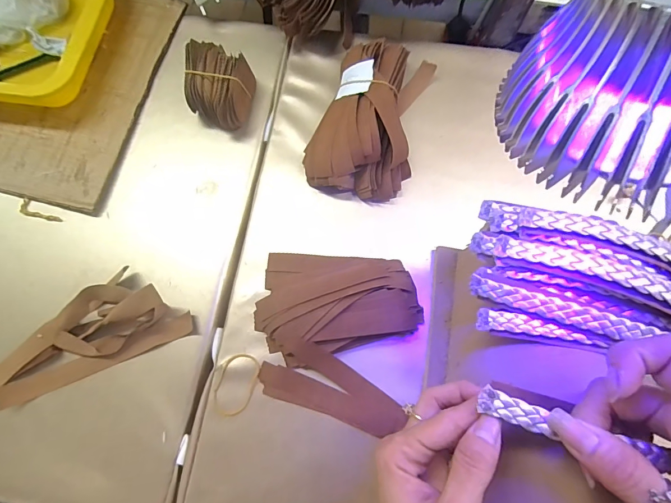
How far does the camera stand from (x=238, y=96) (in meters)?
0.375

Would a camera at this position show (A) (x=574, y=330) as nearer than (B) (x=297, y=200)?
Yes

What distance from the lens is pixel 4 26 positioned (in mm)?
406

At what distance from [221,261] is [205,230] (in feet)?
0.120

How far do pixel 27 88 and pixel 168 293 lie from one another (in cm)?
24.4

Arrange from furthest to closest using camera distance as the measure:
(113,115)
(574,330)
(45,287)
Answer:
(113,115) → (45,287) → (574,330)

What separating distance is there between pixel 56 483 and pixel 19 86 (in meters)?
0.361

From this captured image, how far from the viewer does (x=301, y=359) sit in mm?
322

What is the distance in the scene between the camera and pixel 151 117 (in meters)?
0.406

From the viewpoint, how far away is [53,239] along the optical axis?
1.204 ft

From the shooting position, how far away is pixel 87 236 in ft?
1.218

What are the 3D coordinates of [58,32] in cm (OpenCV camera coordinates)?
(-31.7, -25.0, 42.7)

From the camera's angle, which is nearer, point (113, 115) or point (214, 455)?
point (214, 455)

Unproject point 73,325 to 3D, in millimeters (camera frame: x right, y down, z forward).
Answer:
(-237, 67, 338)

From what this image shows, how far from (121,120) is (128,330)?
222 mm

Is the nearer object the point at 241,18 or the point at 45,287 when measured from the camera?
the point at 45,287

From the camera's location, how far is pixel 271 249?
0.359m

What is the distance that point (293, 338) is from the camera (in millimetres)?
318

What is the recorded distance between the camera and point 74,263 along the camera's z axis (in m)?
0.365

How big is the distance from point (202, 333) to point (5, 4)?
0.417 m

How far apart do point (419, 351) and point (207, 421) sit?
0.631 ft

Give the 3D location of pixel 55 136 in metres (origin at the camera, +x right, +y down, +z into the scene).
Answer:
(-0.293, -0.121, 0.391)

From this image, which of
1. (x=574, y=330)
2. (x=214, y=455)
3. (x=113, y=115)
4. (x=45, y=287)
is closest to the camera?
(x=574, y=330)
